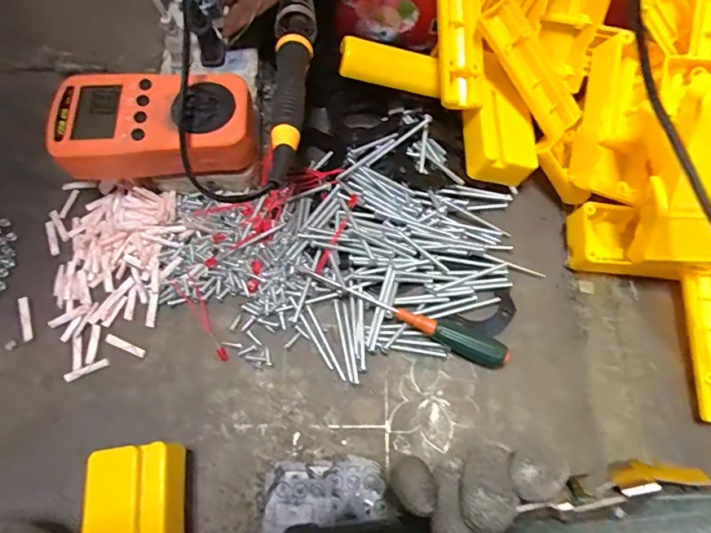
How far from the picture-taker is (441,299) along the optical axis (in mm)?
336

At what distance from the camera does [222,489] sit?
29.5 centimetres

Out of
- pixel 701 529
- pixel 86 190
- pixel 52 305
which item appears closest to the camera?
pixel 701 529

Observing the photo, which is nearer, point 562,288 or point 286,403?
point 286,403

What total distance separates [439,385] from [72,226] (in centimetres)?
28.6

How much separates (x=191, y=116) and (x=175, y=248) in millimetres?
92

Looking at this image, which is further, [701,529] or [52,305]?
[52,305]

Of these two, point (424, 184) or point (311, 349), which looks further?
point (424, 184)

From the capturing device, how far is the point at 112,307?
0.331m

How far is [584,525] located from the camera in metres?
0.182

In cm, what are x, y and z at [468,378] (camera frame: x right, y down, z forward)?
(7.4, 7.4, 32.2)

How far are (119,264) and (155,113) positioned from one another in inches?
4.19

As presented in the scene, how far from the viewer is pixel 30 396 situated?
0.317 metres

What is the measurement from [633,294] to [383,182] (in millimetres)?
196

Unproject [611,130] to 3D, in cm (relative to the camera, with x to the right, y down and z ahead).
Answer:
(18.4, -9.8, 35.2)

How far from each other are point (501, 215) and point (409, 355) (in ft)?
0.428

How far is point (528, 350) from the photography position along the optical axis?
32.8 cm

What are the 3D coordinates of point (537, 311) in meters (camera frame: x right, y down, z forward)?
(0.126, 0.031, 0.338)

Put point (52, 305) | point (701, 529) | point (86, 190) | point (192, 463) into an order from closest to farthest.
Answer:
1. point (701, 529)
2. point (192, 463)
3. point (52, 305)
4. point (86, 190)

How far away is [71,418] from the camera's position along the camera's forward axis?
312 mm

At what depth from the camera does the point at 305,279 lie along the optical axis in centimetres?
33.9

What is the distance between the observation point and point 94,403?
31.4 centimetres

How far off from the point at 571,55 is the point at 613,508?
0.320 m
